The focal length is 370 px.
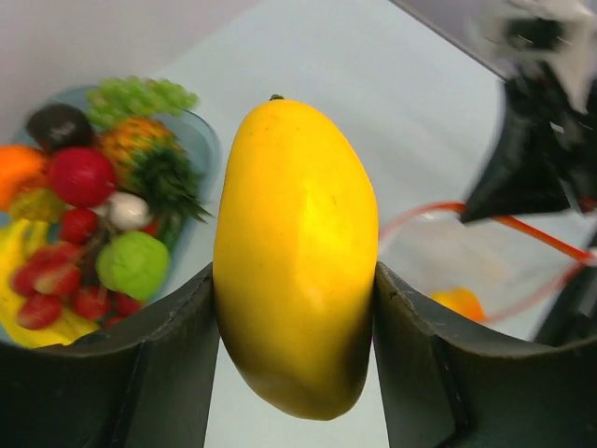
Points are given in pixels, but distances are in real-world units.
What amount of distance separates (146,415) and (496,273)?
55.1 centimetres

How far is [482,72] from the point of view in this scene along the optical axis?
0.66m

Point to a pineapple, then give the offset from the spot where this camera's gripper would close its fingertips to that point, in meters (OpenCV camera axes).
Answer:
[149,159], offset (-0.172, -0.087, 0.274)

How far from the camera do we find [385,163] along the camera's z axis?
1.864 ft

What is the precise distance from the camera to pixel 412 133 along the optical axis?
1.947 ft

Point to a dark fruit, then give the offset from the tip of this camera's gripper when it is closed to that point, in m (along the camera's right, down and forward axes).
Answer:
[58,124], offset (-0.263, -0.121, 0.248)

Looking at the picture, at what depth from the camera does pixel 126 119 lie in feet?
1.44

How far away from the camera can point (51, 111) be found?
0.40m

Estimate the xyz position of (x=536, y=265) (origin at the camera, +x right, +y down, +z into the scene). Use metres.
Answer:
(0.355, 0.070, 0.527)

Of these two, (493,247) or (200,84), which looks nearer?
(493,247)

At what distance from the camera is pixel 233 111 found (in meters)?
0.58

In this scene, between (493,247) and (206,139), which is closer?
(206,139)

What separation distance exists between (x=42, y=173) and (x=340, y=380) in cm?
43.1

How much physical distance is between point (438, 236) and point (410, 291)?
45.9 centimetres

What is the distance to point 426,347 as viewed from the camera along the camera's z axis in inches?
2.91

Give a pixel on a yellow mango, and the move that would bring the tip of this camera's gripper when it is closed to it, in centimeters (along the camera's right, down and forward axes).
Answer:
(294,252), offset (0.1, -0.8, -5.0)

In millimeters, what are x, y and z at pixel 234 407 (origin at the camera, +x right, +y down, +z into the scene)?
(-76, 225, 424)

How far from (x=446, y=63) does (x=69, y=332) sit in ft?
2.33

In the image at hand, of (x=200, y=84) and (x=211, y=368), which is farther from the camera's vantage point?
(x=200, y=84)

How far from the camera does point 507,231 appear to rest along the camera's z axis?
54.3 cm
